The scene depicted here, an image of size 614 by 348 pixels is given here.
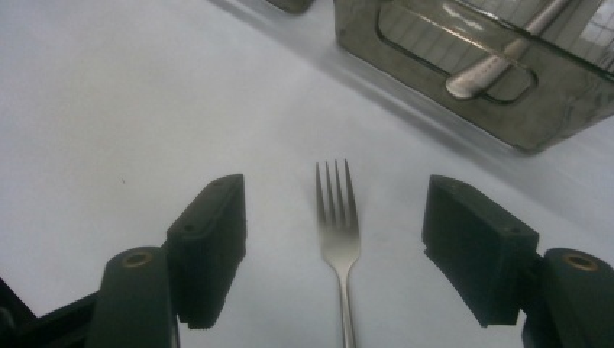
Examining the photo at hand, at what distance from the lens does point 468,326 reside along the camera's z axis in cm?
16.9

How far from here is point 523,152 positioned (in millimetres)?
185

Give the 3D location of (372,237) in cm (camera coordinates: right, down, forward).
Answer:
(3.9, 3.7, 18.6)

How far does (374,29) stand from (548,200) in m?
0.140

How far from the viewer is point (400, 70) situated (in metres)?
0.195

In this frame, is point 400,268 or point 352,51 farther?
point 352,51

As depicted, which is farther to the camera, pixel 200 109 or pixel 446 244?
pixel 200 109

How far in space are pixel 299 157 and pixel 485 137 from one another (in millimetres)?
116

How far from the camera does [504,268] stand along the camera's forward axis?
6.8cm

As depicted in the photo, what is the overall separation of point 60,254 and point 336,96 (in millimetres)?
211

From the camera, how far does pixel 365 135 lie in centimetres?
20.2

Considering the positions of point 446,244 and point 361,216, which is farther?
point 361,216

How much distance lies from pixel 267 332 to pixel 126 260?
13.7 cm

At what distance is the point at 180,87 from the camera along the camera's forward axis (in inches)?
8.95

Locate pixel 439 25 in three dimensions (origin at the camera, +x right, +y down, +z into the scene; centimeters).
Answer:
(6.3, -7.0, 14.8)

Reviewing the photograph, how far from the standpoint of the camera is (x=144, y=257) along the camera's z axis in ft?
0.217

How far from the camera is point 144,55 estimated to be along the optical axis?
238 millimetres
